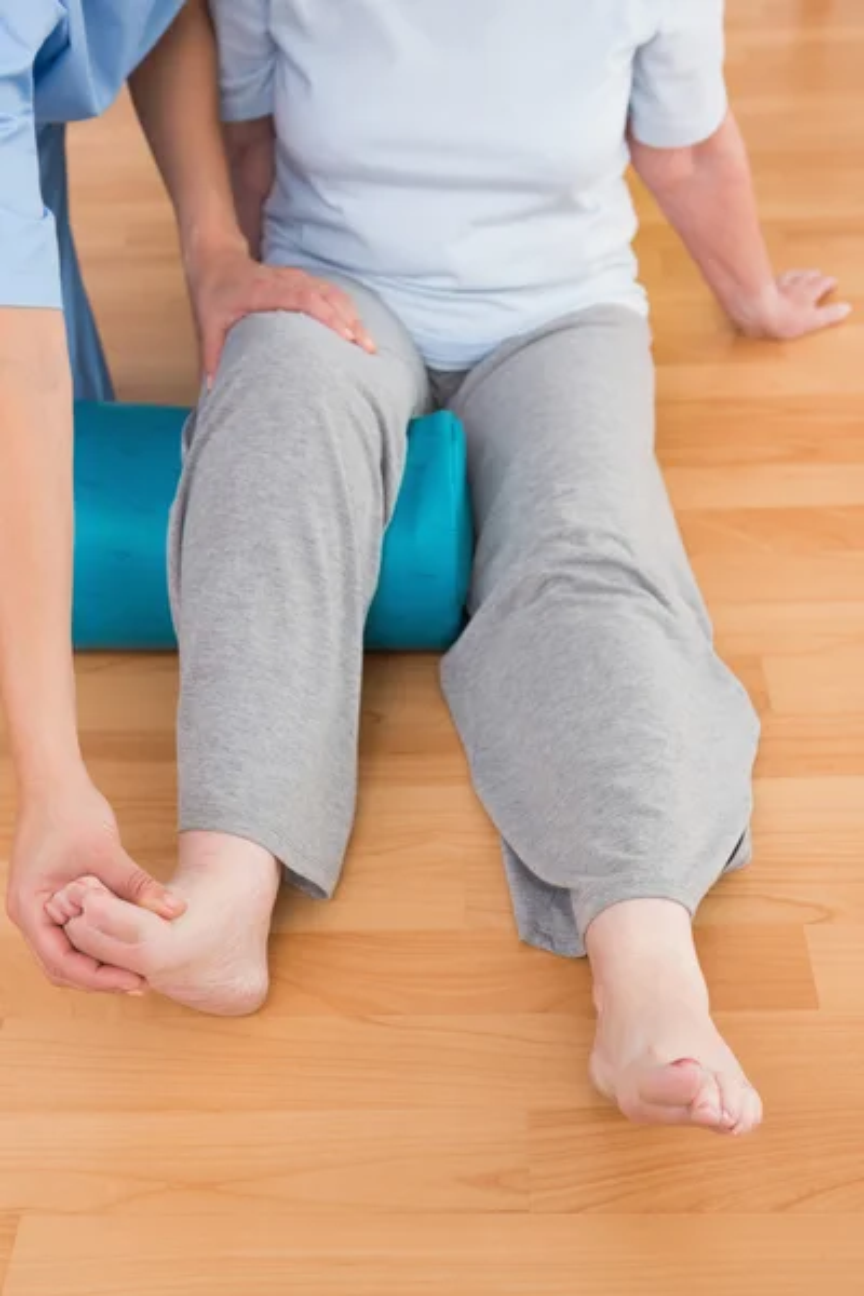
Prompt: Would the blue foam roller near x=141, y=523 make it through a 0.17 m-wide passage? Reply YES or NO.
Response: NO.

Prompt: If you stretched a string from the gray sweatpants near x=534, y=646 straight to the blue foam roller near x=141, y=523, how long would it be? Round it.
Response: 0.4 m.

